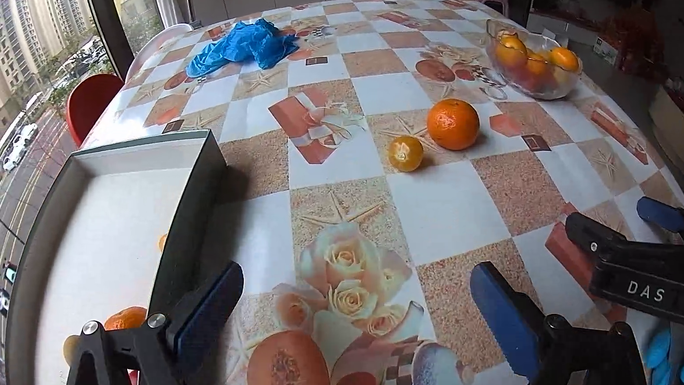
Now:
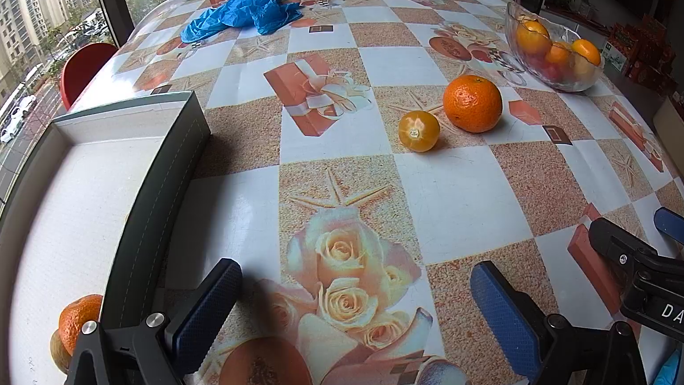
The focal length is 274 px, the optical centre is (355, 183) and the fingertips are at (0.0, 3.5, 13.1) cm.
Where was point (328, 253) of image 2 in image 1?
[335, 260]
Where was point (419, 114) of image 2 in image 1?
[404, 139]
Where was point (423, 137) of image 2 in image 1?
[409, 159]
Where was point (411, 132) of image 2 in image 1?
[398, 155]
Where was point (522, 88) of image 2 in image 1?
[503, 102]
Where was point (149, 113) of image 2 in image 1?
[168, 148]
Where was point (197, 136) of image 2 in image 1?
[217, 169]
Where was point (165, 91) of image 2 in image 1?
[179, 126]
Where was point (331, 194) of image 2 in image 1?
[335, 212]
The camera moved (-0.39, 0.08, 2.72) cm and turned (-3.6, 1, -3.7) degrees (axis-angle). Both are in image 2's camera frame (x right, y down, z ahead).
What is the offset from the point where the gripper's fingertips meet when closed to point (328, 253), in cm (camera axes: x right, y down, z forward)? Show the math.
Match in image 1: (335, 260)
Lens distortion: too large to triangulate
Depth by eye ≈ 11.7 cm
Right of the camera = (x − centre x) × depth ÷ focal length = (328 − 355) × 11.7 ÷ 274 = -1.2 cm
Down from the camera = (y − centre y) × depth ÷ focal length = (253 − 183) × 11.7 ÷ 274 = 3.0 cm
Offset = (right, down, depth) − fingertips = (-1.2, 3.0, 11.7) − (0.0, 3.5, 13.1) = (-1.2, -0.5, -1.4) cm
Between the fingers? yes
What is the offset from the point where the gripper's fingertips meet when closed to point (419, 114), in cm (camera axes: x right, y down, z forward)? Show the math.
Match in image 1: (404, 139)
Lens distortion: small
With the camera's turn undone = (404, 139) rotated by (3.6, -1, 3.7) degrees = (403, 124)
Shift in x = 403 − 419 = -16 px
Pixels from centre = 403 − 355 = 48 px
Depth = (focal length × move right − pixels from centre × move ahead) ÷ shift = (274 × (-0.39) − 48 × 2.72) ÷ (-16) = (-106.86 − 130.56) ÷ (-16) = -237.42 ÷ (-16) = 14.8 cm
Right of the camera ≈ 3.6 cm
Down from the camera ≈ -3.9 cm
Offset = (right, down, depth) − fingertips = (3.6, -3.9, 14.8) − (0.0, 3.5, 13.1) = (3.6, -7.4, 1.7) cm
Between the fingers? no
